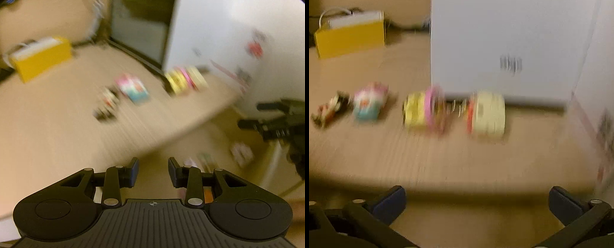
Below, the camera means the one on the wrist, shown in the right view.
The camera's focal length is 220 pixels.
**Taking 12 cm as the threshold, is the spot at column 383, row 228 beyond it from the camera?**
No

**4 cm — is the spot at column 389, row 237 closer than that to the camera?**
No

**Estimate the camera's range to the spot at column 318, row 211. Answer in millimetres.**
72 mm

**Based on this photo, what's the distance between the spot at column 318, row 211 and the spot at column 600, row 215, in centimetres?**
11.5 cm

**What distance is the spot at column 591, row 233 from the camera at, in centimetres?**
6.1 cm

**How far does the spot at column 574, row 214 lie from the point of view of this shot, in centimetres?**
8.7 cm

